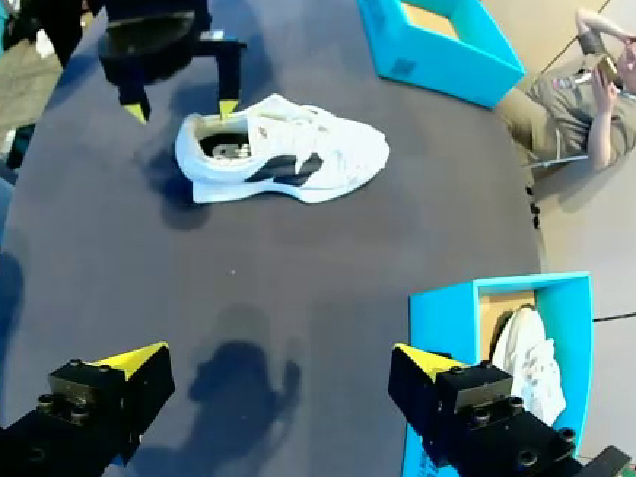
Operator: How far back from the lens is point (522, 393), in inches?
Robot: 13.6
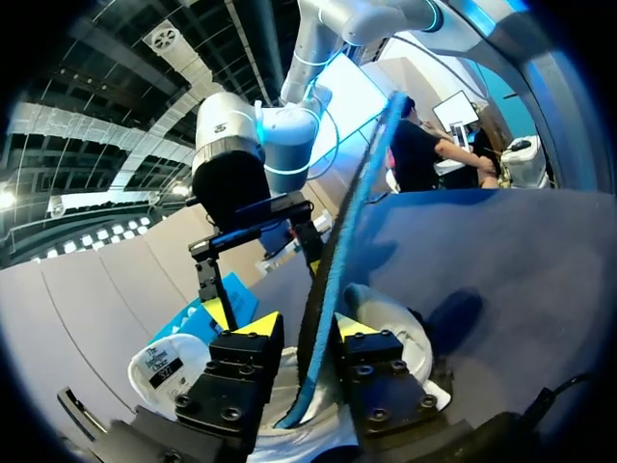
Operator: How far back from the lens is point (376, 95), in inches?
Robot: 50.5
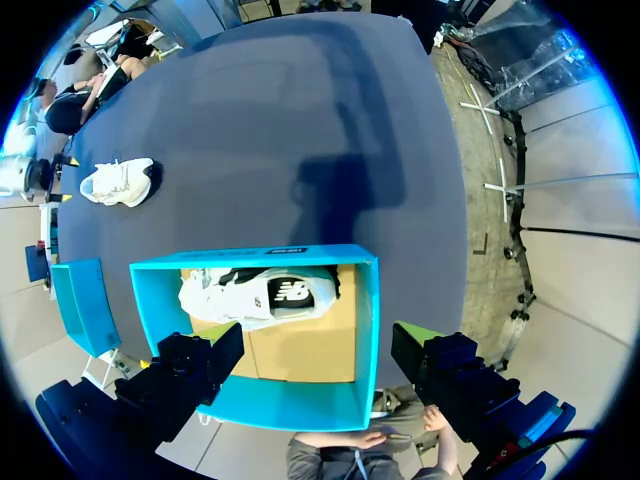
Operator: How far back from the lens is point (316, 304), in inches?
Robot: 10.2
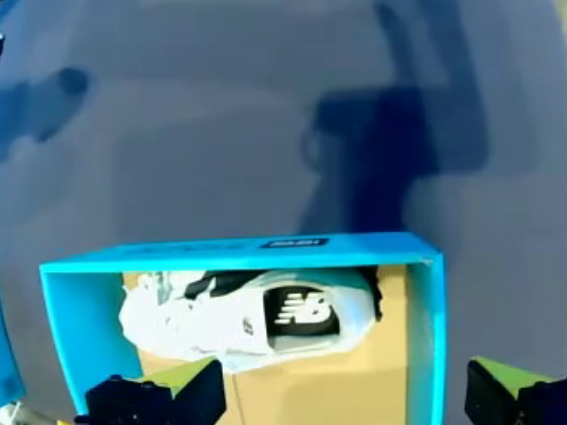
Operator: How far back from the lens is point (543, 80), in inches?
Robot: 11.8
